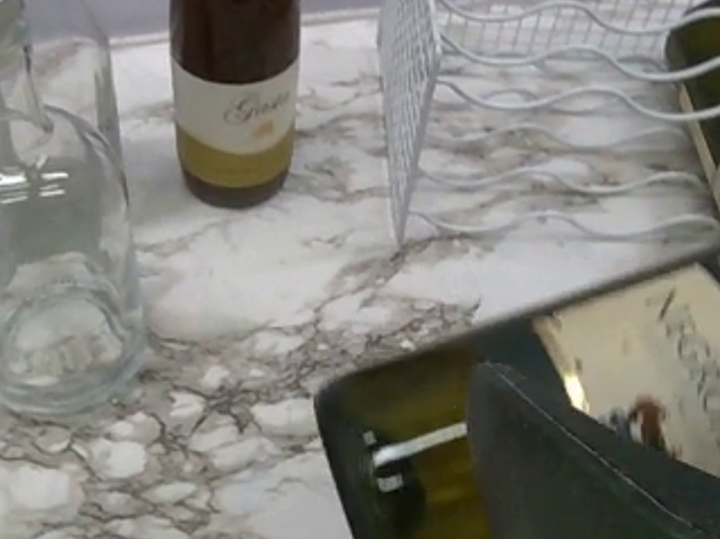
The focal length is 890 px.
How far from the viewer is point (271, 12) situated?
1.530ft

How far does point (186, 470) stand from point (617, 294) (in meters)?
0.270

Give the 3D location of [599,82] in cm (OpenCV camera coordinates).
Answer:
(17.6, -13.9, 68.6)

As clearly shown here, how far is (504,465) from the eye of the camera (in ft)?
0.443

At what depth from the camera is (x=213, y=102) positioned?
49.8cm

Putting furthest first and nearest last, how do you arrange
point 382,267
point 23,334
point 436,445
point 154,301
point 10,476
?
point 382,267
point 154,301
point 10,476
point 23,334
point 436,445

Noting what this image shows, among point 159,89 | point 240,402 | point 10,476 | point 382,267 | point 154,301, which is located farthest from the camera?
point 159,89

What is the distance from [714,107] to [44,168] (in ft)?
1.376

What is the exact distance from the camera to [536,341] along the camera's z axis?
0.249 m

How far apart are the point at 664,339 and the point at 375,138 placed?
1.317ft

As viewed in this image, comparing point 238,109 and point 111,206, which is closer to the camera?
point 111,206

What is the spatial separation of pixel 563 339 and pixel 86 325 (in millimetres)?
259

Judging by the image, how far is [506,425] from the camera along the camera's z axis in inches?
5.26

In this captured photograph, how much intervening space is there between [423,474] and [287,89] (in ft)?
1.058

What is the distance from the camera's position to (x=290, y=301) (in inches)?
20.79

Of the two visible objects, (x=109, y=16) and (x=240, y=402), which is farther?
(x=109, y=16)

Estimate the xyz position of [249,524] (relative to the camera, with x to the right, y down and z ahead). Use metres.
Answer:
(-0.056, 0.127, 0.438)

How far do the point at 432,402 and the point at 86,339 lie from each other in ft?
0.799

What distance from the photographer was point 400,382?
247mm

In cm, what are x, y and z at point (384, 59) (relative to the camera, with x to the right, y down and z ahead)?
(1.6, -15.0, 64.1)

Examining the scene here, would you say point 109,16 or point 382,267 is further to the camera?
point 109,16

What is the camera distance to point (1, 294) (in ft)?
1.253

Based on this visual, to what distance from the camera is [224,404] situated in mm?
478
